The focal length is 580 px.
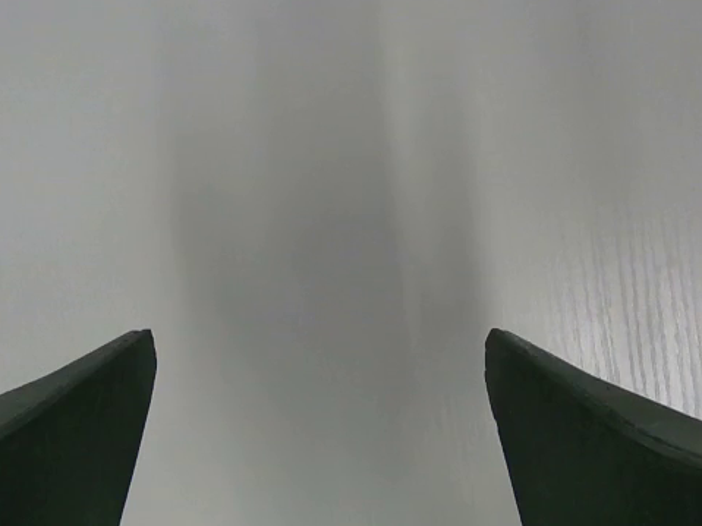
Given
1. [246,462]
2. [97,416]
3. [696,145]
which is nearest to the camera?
[97,416]

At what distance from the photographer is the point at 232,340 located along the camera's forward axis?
0.309 m

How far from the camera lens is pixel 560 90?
10.62 inches

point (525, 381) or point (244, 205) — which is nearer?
point (525, 381)

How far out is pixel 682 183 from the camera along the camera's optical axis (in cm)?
25.8

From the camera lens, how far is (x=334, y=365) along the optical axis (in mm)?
294

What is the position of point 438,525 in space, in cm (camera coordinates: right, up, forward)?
(4.3, -12.9, 28.0)

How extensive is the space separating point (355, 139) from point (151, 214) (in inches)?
4.92

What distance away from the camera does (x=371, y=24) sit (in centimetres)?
29.4

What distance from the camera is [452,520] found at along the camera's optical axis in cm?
27.9

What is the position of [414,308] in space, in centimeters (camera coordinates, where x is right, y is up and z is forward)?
(3.1, -2.2, 28.5)

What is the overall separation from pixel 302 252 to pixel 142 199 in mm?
103

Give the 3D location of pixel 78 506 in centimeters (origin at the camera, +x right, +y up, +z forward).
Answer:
(-5.0, -4.5, 10.1)

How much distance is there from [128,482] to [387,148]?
20.6 cm

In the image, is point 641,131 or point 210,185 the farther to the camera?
point 210,185

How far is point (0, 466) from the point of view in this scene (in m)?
0.077

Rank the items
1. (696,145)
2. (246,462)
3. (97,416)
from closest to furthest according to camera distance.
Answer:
(97,416) < (696,145) < (246,462)

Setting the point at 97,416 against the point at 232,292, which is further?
the point at 232,292

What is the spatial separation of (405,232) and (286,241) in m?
0.063

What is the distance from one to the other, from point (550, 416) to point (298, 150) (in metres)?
0.222

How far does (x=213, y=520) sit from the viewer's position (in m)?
0.309

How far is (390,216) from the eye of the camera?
28.9cm

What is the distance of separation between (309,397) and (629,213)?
0.176 m
